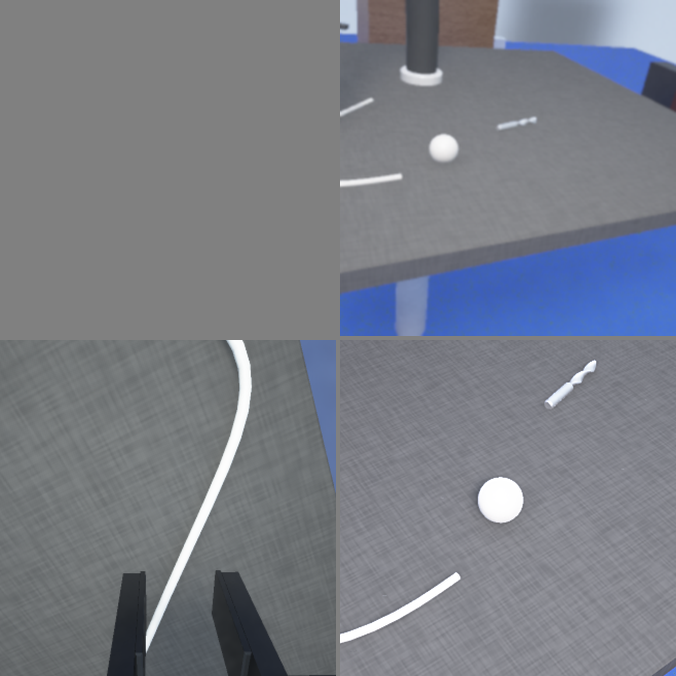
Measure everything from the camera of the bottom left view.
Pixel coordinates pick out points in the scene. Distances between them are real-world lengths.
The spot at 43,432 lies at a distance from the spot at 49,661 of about 177 mm.
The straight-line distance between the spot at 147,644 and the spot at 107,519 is 104 mm.
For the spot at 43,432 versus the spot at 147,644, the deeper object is the spot at 147,644.
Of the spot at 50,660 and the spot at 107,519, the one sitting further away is the spot at 50,660.
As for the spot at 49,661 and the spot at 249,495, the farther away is the spot at 49,661.
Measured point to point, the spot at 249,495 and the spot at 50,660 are 195 mm apart.
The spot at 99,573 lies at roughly 190 mm from the camera.
